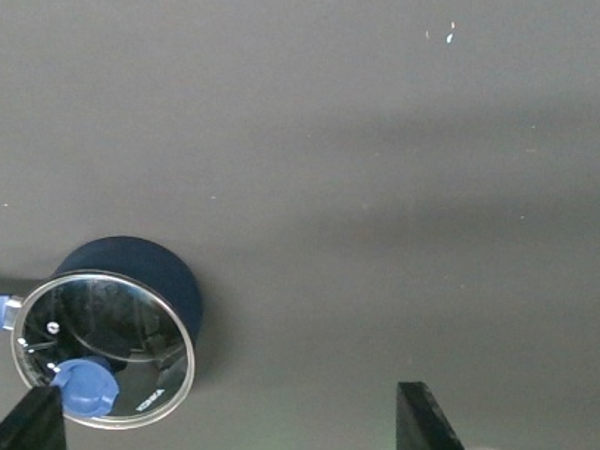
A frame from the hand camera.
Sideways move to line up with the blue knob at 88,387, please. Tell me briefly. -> About 15.5 centimeters left, I think.
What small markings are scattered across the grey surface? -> Small pale specks
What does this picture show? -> A dark blue pot with a clear lid and a blue knob sits on a grey surface, with two dark gripper fingers at the bottom edge.
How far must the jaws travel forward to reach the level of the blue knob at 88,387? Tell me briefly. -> The blue knob at 88,387: 34.8 centimeters.
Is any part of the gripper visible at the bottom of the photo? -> Yes, it is.
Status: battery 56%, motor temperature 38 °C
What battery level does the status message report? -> The battery level is 56%.
